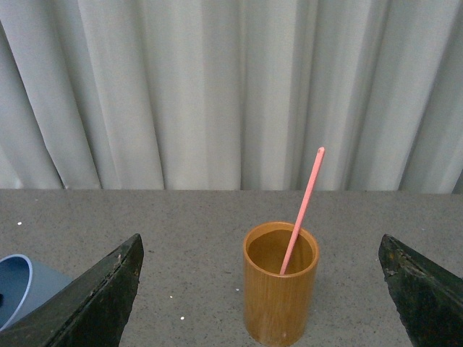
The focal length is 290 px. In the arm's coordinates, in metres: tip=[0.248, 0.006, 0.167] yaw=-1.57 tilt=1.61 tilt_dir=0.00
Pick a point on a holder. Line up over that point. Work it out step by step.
Holder: at (281, 296)
Going straight down, the gripper lands: below the image
Offset right in the image ≈ 0.036 m
Offset up in the image ≈ 0.121 m
Image right, in the arm's axes = (cos(yaw), sin(yaw)) = (cos(-1.57), sin(-1.57)) = (0.001, -1.000)
Image up, in the arm's axes = (-sin(yaw), cos(yaw)) = (1.000, 0.001)
Move = offset right × image right + offset up × image up = 0.036 × (0.001, -1.000) + 0.121 × (1.000, 0.001) = (0.121, -0.036) m
New position = tip + move = (0.248, 0.006) + (0.121, -0.036) = (0.369, -0.030) m
Length of the move = √(0.121² + (-0.036)²) = 0.126 m
Lined up to begin with (within 0.02 m)? 0.126 ≥ 0.02, so no
